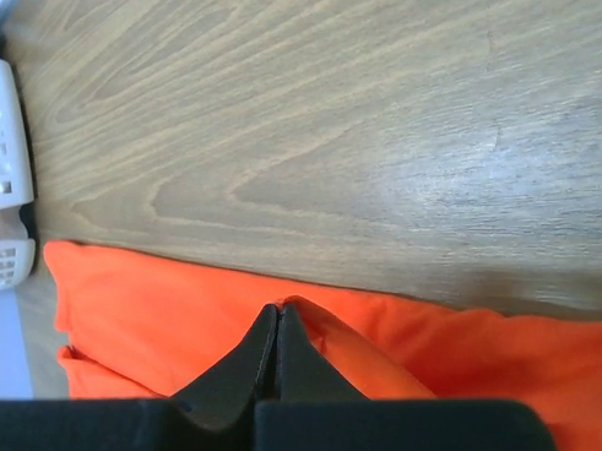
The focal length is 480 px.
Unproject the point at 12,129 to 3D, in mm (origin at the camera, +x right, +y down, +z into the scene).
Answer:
(-331, -110, 552)

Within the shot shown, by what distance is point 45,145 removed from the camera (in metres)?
0.533

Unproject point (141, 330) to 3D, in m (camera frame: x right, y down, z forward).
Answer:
(-0.130, 0.086, 0.388)

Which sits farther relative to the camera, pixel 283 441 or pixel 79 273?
pixel 79 273

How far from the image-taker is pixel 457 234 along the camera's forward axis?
17.5 centimetres

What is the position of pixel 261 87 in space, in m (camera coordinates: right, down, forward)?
(-0.020, -0.069, 0.247)

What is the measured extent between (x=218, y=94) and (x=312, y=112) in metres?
0.077

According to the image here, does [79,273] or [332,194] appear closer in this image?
[332,194]

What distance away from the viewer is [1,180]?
1.785 feet

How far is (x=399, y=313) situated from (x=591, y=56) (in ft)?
0.350

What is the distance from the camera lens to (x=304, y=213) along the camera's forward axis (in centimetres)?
23.4

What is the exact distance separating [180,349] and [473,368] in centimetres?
22.8

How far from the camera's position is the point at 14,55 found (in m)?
0.582

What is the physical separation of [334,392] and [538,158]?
11.1 centimetres

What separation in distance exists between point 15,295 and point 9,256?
0.877 ft

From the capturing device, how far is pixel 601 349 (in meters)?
0.136

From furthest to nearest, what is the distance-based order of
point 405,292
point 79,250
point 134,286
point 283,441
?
point 79,250, point 134,286, point 405,292, point 283,441

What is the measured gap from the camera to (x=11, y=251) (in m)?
0.580

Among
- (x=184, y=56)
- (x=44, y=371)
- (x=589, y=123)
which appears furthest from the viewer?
(x=44, y=371)

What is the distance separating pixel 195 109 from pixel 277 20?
8.7cm

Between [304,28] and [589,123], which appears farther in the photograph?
[304,28]

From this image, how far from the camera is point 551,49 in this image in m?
0.146

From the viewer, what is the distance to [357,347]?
0.168 m
